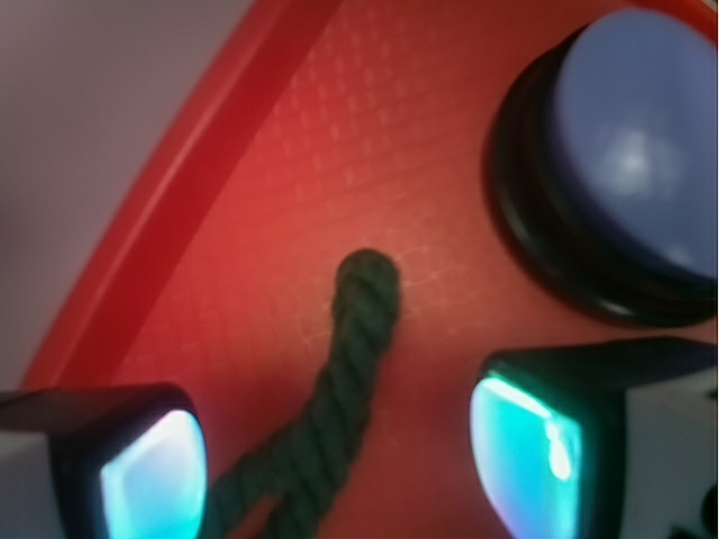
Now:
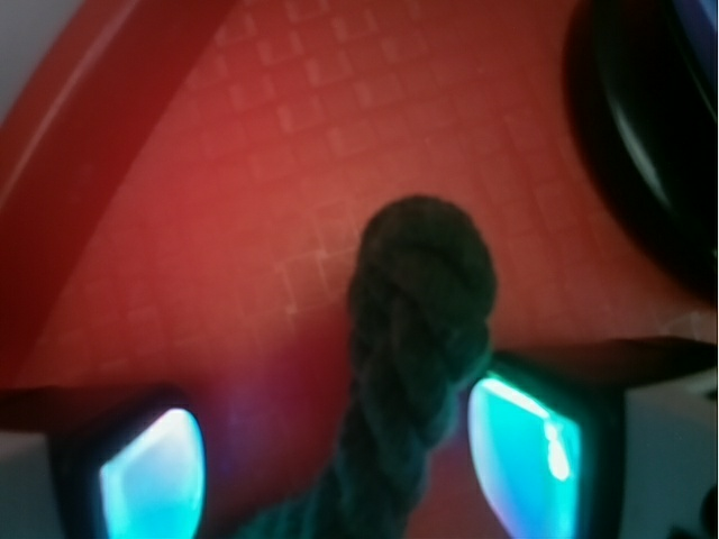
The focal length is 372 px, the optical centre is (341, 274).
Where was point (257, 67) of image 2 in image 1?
[298, 131]
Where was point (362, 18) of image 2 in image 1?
[366, 96]
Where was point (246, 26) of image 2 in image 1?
[291, 103]
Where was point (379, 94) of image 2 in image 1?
[375, 148]
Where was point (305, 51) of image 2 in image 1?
[328, 120]
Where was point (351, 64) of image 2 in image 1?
[357, 128]
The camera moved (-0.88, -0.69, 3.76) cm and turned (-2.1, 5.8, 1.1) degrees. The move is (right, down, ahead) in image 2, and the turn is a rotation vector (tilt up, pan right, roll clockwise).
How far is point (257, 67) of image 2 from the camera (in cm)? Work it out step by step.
Same point in image 1: (298, 131)
Lens distortion: small
With the camera's turn undone = (298, 131) rotated by (2.1, -5.8, -1.1) degrees = (255, 114)
Disparity in y = 114 − 67 = 47 px
Pixels from centre = 114 − 274 = -160 px
Depth = (focal length × move down − pixels from centre × move ahead) ÷ disparity = (372 × (-0.69) − (-160) × 3.76) ÷ 47 = (-256.68 − (-601.6)) ÷ 47 = 344.92 ÷ 47 = 7.3 cm
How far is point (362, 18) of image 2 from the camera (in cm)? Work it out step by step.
Same point in image 1: (366, 96)
Lens distortion: too large to triangulate
Depth ≈ 7.1 cm
